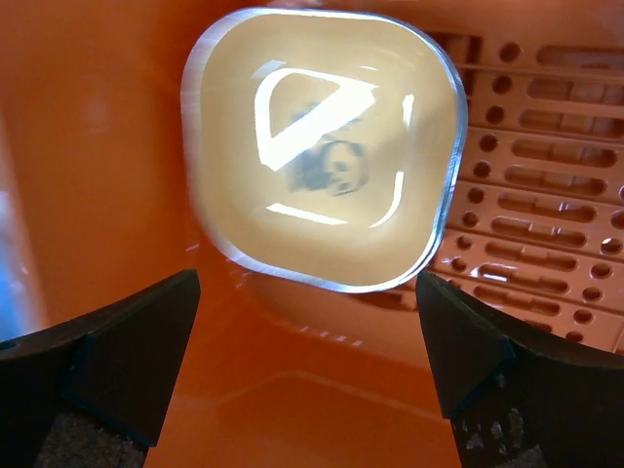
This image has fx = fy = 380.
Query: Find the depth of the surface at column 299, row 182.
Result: 23.8cm
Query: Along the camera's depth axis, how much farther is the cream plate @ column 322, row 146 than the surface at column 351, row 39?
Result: 4.4cm
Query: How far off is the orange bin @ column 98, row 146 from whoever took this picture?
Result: 18.2cm
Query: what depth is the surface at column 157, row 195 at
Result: 22.3cm
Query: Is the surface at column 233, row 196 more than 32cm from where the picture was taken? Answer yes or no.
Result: No
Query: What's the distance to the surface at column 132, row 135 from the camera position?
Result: 19.7cm
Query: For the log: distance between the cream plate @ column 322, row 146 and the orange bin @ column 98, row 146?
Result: 11.7cm
